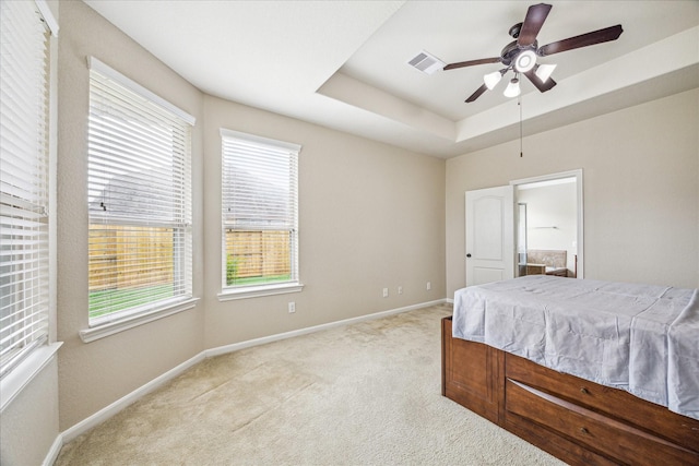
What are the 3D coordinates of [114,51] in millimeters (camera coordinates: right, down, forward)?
(-1628, -1254, 1939)

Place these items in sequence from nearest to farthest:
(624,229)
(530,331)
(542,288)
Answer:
(530,331), (542,288), (624,229)

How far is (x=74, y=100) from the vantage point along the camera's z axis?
5.63 ft

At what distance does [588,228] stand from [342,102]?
10.8ft

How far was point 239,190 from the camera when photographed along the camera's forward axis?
9.93ft

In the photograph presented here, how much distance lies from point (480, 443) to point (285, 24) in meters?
2.90

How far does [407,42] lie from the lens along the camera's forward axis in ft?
7.97

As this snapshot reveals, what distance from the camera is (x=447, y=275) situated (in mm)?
5051

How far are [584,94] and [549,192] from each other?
13.5 ft

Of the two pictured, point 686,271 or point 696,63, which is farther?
point 686,271

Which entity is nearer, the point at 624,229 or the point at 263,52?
the point at 263,52

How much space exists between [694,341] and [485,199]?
3551mm

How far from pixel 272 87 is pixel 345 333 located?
9.26 feet

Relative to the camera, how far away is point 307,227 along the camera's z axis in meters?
3.46

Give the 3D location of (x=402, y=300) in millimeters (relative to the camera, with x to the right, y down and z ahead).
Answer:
(839, 1072, 4438)

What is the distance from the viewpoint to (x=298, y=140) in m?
3.40

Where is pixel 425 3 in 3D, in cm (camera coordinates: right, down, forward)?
(55, -165, 202)

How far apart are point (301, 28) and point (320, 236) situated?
2180mm

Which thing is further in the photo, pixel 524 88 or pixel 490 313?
pixel 524 88

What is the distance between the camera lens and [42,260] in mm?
1514

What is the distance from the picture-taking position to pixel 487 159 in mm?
4449

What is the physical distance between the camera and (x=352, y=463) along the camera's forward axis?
1485mm

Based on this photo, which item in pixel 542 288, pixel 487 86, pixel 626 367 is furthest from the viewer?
pixel 487 86
